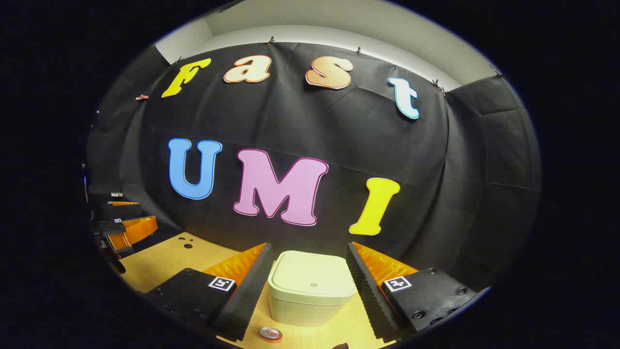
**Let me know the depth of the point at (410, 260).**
Looks like 60.2 centimeters.

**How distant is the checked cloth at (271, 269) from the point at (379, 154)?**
This image doesn't seem to have a checked cloth in it.

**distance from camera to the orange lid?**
I can't answer that: there isn't an orange lid in the photo.

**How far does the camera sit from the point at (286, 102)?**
I'd estimate 53.9 centimeters.

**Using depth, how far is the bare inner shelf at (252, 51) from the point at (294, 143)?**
I can't see the bare inner shelf here.

